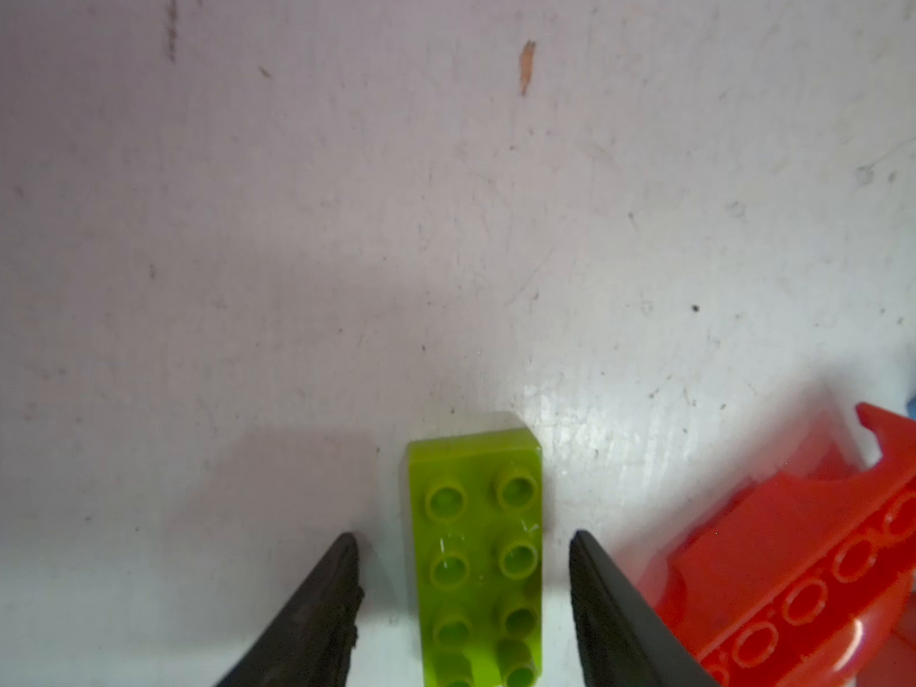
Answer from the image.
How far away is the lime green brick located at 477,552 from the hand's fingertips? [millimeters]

5 millimeters

